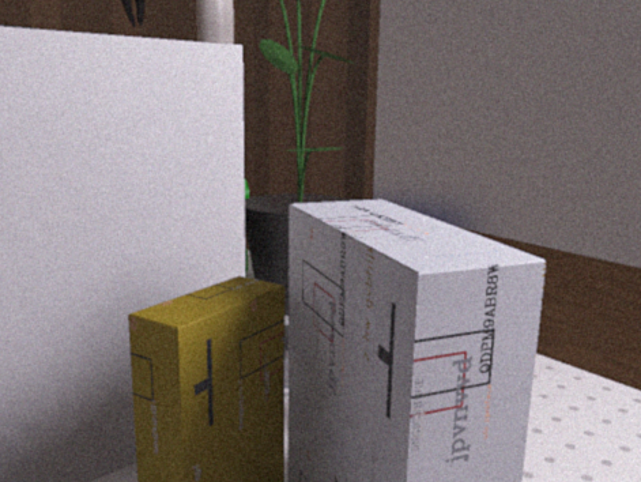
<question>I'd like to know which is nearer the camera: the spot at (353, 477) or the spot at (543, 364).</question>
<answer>the spot at (353, 477)</answer>
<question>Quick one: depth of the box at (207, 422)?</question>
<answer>13.9 inches</answer>
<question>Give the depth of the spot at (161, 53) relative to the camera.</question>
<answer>17.1 inches</answer>
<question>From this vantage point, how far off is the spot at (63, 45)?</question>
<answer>15.4 inches</answer>
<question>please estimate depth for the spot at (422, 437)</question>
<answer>10.9 inches</answer>
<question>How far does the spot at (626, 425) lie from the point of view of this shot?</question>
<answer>21.2 inches</answer>
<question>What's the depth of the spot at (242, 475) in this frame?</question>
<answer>15.2 inches</answer>
